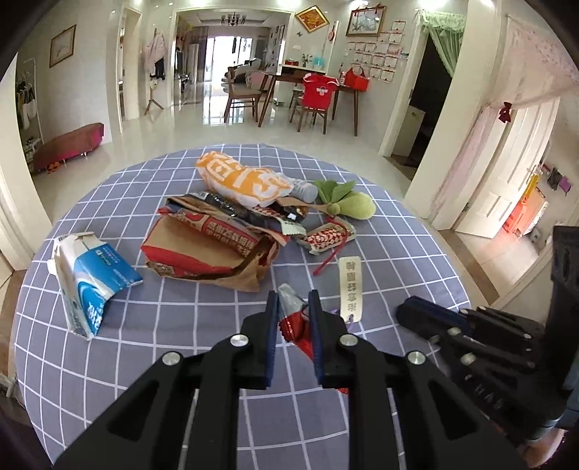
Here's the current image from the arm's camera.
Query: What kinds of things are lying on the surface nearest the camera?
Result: There are several crumpled wrappers and packets, along with a soft green object that has leaf-like parts.
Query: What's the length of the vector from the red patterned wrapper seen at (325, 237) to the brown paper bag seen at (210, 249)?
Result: roughly 11.2 centimeters
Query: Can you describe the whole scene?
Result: A black gripper reaches over a round, checked surface with a pile of assorted items on it. Behind it is a bright home with a shiny pale floor, a dining table with chairs, and pictures on the walls. Doorways with curtains are on the right.
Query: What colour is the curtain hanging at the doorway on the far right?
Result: The curtain there is pale pink.
